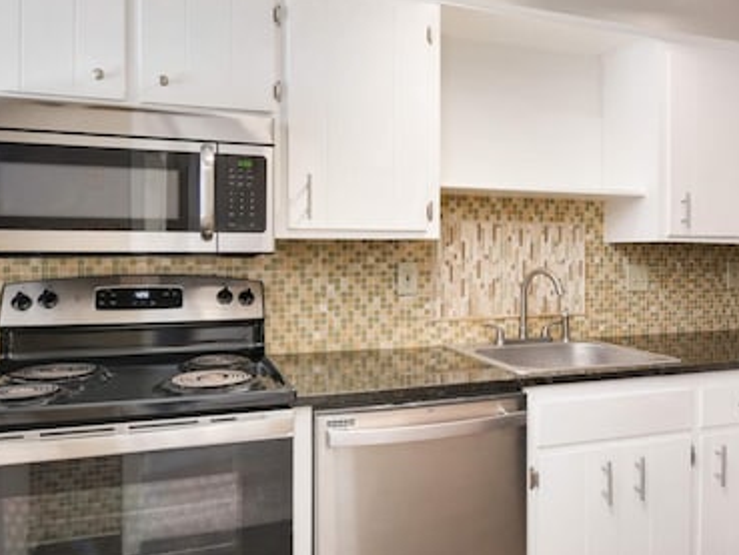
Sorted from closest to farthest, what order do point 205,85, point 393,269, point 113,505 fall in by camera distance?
point 113,505, point 205,85, point 393,269

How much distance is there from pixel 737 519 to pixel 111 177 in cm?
232

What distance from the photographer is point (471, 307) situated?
2.38 m

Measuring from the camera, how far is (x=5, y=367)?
1838 mm

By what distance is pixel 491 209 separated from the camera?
2409 mm

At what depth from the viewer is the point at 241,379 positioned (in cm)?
165

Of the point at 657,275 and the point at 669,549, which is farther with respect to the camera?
the point at 657,275

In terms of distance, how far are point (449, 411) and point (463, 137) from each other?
45.8 inches

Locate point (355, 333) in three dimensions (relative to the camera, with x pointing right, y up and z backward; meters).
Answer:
(-0.05, -0.20, -2.22)

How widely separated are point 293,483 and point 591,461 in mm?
937

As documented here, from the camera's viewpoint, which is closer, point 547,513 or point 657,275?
point 547,513

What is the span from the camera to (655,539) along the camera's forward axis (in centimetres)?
195

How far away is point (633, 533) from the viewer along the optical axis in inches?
75.6

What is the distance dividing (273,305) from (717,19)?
2105 millimetres

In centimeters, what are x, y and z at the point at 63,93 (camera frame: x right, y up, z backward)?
(-83, 50, -165)

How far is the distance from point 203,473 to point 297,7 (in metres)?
1.36

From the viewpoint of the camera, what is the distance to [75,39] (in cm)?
165

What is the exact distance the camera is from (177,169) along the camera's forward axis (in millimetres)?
1710

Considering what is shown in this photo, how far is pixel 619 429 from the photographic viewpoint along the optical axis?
6.20 feet

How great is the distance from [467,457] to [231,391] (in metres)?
0.69

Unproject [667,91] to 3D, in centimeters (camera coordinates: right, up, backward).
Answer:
(117, 73, -227)

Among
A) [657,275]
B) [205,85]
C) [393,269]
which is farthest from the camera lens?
[657,275]

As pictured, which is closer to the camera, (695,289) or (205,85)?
(205,85)
